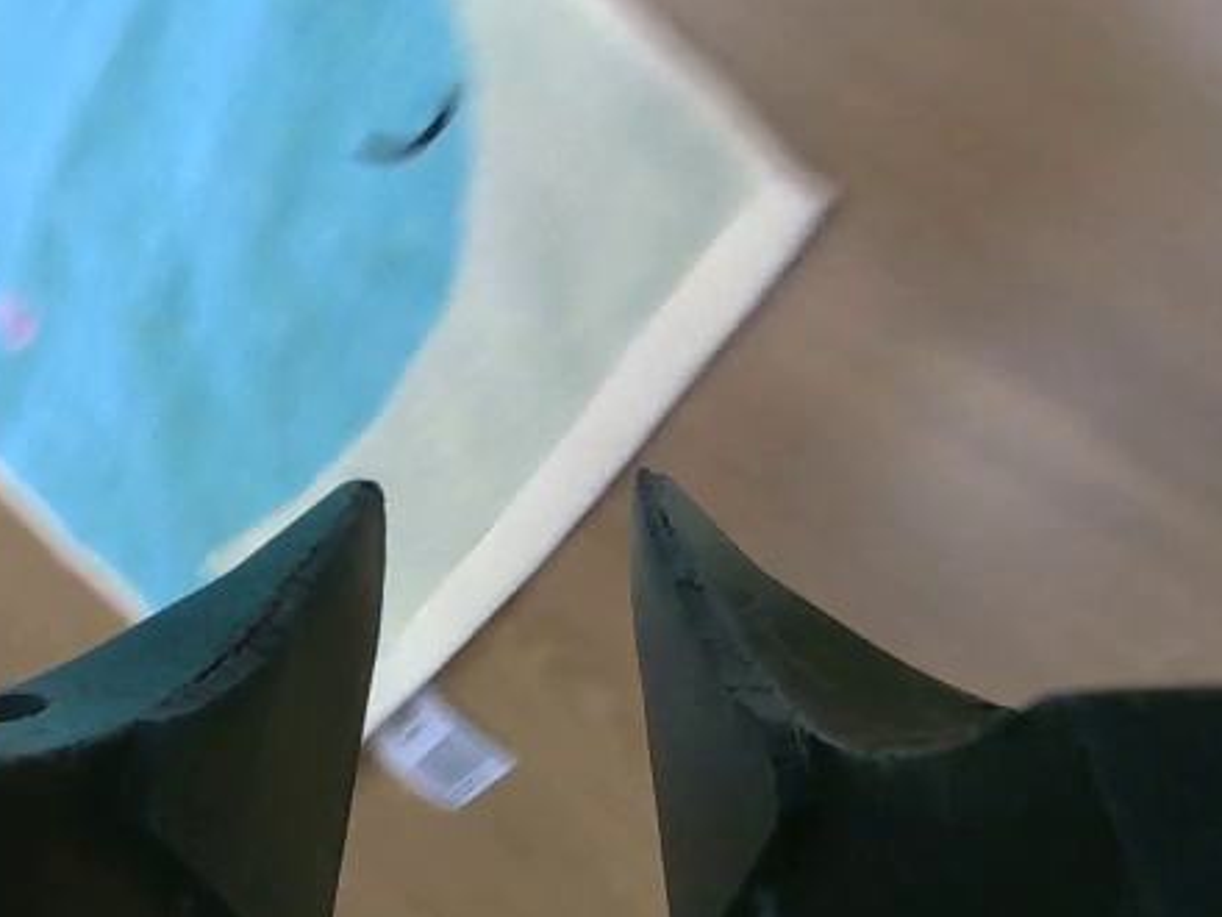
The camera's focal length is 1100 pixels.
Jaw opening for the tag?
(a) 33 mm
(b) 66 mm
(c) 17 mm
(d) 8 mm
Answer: a
